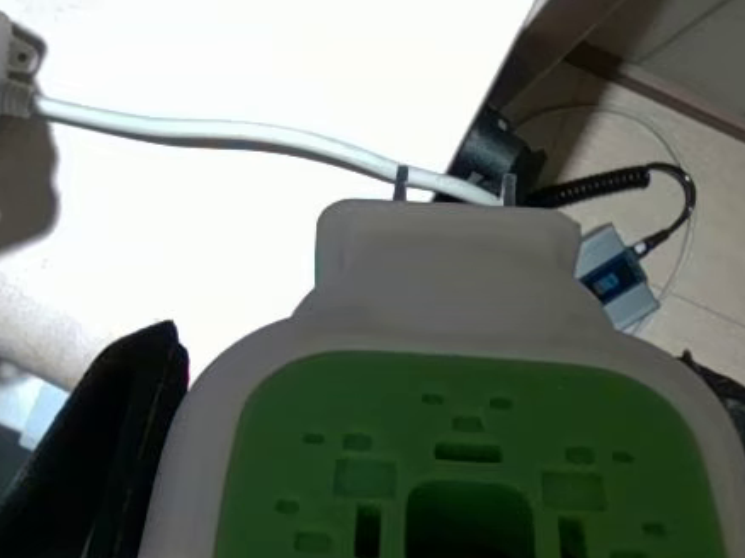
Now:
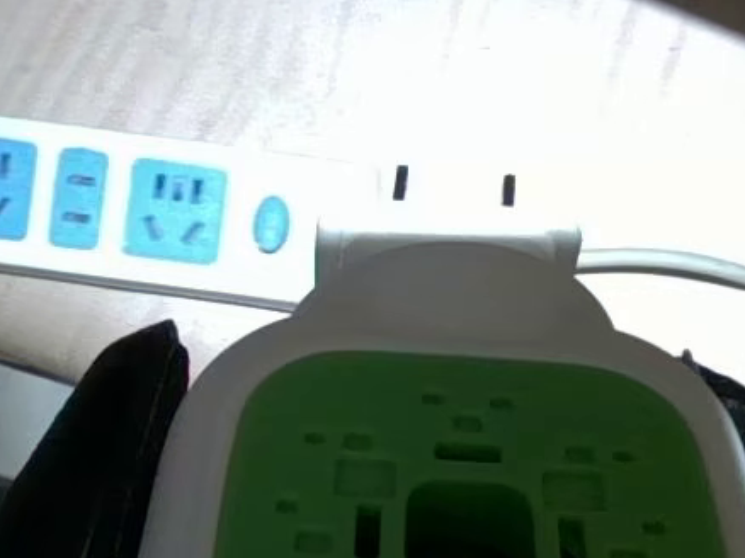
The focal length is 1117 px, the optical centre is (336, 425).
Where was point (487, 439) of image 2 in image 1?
on the gripper
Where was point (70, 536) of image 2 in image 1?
on the gripper
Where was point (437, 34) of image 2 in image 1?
out of view
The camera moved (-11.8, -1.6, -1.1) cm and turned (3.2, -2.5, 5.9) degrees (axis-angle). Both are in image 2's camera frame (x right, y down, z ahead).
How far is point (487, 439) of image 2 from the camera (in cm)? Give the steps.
Match in image 1: it moves with the camera, so can't triangulate
Depth by eye ~ 8.4 cm
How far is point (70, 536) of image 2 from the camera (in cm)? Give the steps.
Match in image 1: it moves with the camera, so can't triangulate
Depth by eye ~ 9.0 cm
